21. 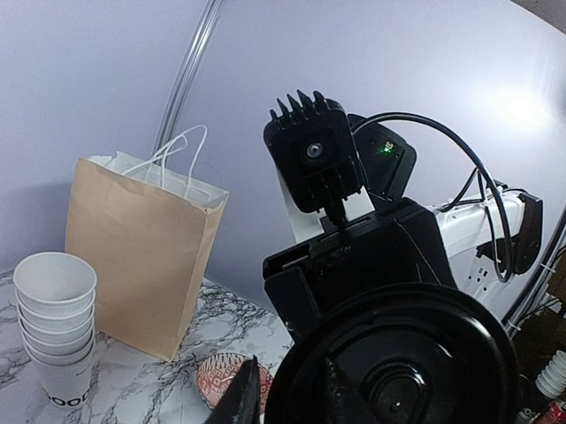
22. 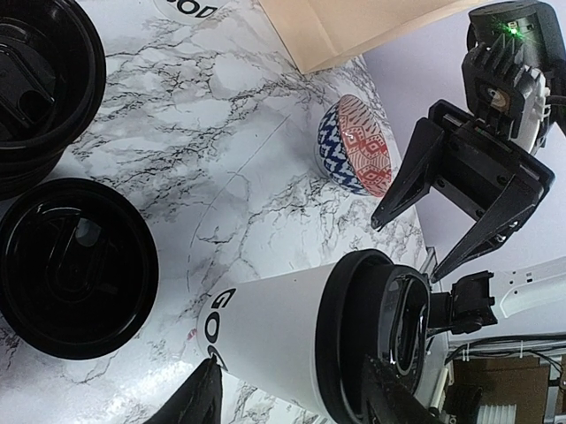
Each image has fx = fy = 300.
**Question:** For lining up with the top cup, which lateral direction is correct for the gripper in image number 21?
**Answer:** left

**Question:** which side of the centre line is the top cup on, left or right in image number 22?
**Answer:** left

